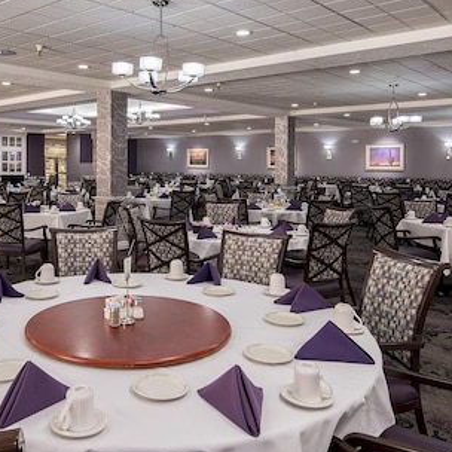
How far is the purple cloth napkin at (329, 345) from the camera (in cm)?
186.5
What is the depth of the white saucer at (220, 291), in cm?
277.0
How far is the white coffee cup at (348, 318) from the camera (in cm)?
217.0
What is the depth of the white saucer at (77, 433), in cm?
135.3
